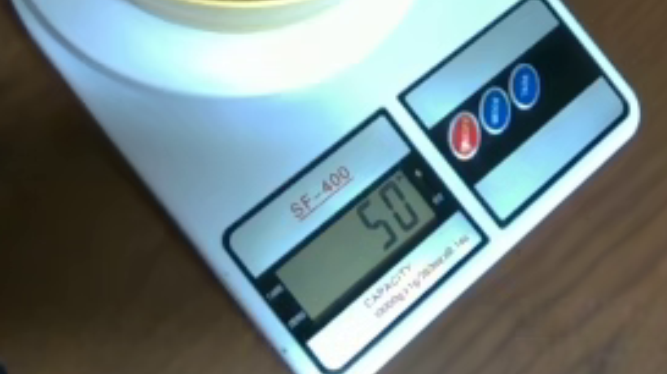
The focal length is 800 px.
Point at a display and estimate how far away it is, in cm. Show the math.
Pixel: (389, 218)
Edge pixels: (293, 298), (418, 193)
Span in pixels = sqrt((418 - 293)^2 + (298 - 193)^2) = 163 px
Real span: about 5.2 cm
Depth = focal length * real span / span in pixels = 800 * 5.2 / 163 = 25.5 cm
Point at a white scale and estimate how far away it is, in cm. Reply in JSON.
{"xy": [355, 145], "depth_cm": 25.7}
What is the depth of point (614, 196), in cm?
28.8
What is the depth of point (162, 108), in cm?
25.2
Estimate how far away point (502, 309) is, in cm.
26.8
